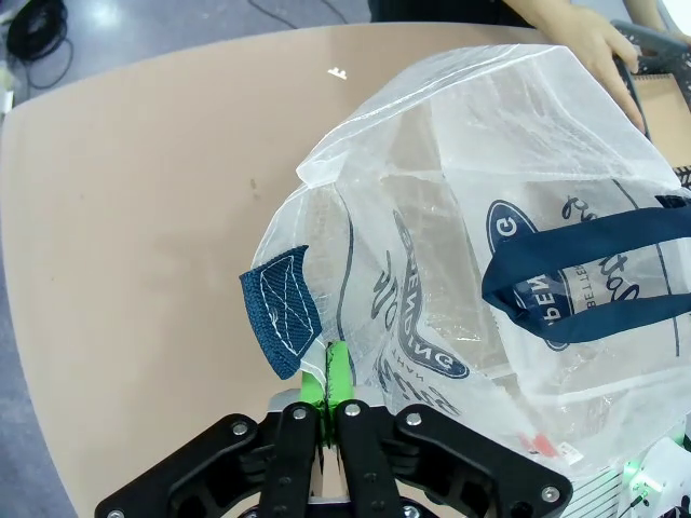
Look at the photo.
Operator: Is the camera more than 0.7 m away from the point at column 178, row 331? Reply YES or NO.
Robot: NO
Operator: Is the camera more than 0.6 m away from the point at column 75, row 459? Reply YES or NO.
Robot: NO
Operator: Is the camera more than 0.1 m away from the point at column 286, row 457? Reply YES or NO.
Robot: NO
